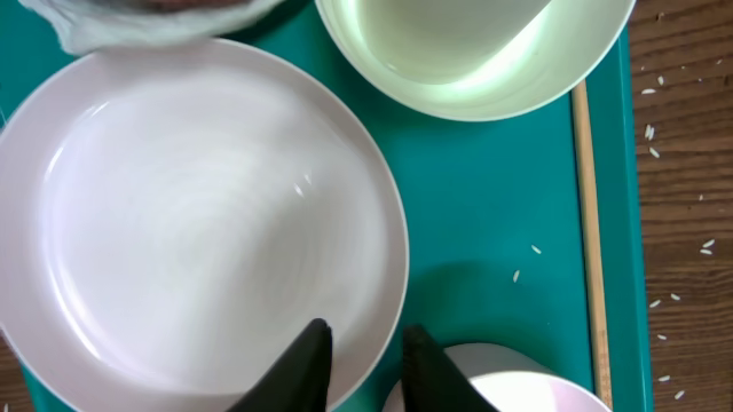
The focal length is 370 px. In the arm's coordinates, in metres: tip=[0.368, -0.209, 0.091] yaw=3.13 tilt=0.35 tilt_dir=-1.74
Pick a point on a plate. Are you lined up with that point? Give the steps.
Plate: pixel (202, 215)
Where the gripper would land: (355, 253)
Offset right in the image ≈ -0.075 m
Offset up in the image ≈ 0.019 m
Image right, in the arm's axes = (cos(yaw), sin(yaw)) = (cos(3.13), sin(3.13)) = (-1.000, 0.012)
Image up, in the arm's axes = (-sin(yaw), cos(yaw)) = (-0.012, -1.000)
Move = offset right * image right + offset up * image up = -0.075 * (-1.000, 0.012) + 0.019 * (-0.012, -1.000) = (0.075, -0.020) m
Goal = tip + move = (0.368, -0.209) + (0.075, -0.020) = (0.443, -0.229) m
Length of the move = sqrt(0.075^2 + (-0.020)^2) = 0.078 m
Lined up (within 0.02 m)? 0.078 >= 0.02, so no
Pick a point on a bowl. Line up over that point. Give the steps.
Bowl: pixel (525, 74)
Where the gripper would land: (355, 253)
Offset right in the image ≈ 0.075 m
Offset up in the image ≈ 0.085 m
Image right, in the arm's axes = (cos(yaw), sin(yaw)) = (cos(3.13), sin(3.13)) = (-1.000, 0.012)
Image up, in the arm's axes = (-sin(yaw), cos(yaw)) = (-0.012, -1.000)
Move = offset right * image right + offset up * image up = 0.075 * (-1.000, 0.012) + 0.085 * (-0.012, -1.000) = (-0.076, -0.084) m
Goal = tip + move = (0.368, -0.209) + (-0.076, -0.084) = (0.292, -0.293) m
Length of the move = sqrt((-0.076)^2 + (-0.084)^2) = 0.113 m
Lined up already (within 0.02 m)? 0.113 >= 0.02, so no
